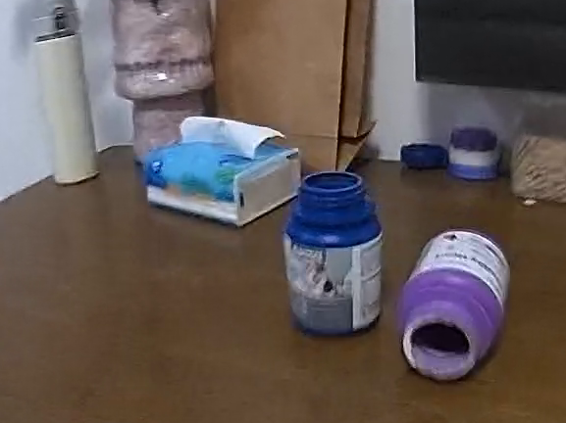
In terms of width, is the purple bottle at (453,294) larger than 4 centimeters?
(A) Yes
(B) No
A
Okay, so there's the tissue box at (268,179). Is the purple bottle farther from the camera than that, or closer?
(A) closer
(B) farther
A
In the wrist camera image, does the tissue box at (268,179) need to be moved right or left to be at the purple bottle?
(A) left
(B) right
B
So if the tissue box at (268,179) were to go to where the blue jar at (334,228) is, what's that move in the camera's left/right, up/down and forward/back?
(A) left 6.6 centimeters, then down 6.2 centimeters, then back 20.5 centimeters
(B) right 6.6 centimeters, then down 6.2 centimeters, then back 20.5 centimeters
(C) right 6.6 centimeters, then up 6.2 centimeters, then back 20.5 centimeters
(D) left 6.6 centimeters, then up 6.2 centimeters, then back 20.5 centimeters
B
